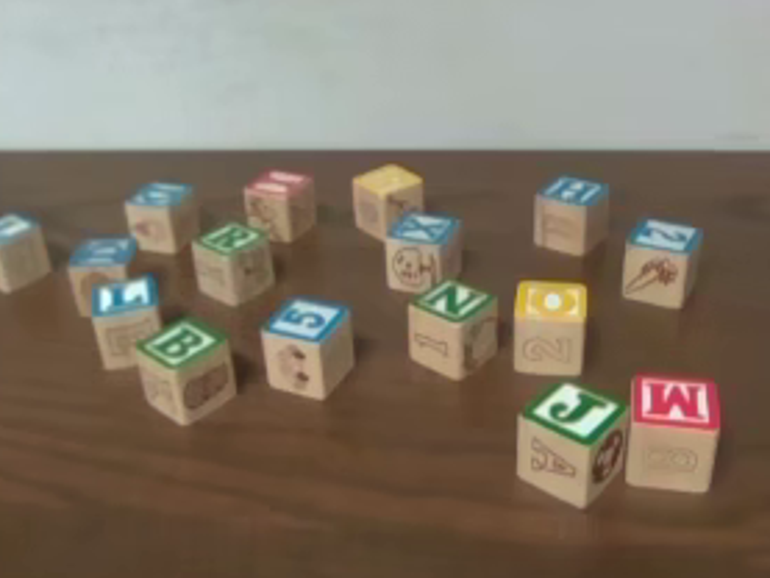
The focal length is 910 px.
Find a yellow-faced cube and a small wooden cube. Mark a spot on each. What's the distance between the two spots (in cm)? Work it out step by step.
Yellow-faced cube: at (554, 301), depth ~ 39.2 cm
Small wooden cube: at (571, 420), depth ~ 32.4 cm
Offset across the image ~ 4.4 cm
Depth offset = 39.2 - 32.4 = 6.8 cm
Total distance = sqrt(offset across the image**2 + depth offset**2) = sqrt(4.4**2 + 6.8**2) = 8.1 cm
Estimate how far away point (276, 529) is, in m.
0.33
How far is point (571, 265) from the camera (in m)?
0.48
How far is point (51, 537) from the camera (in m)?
0.34
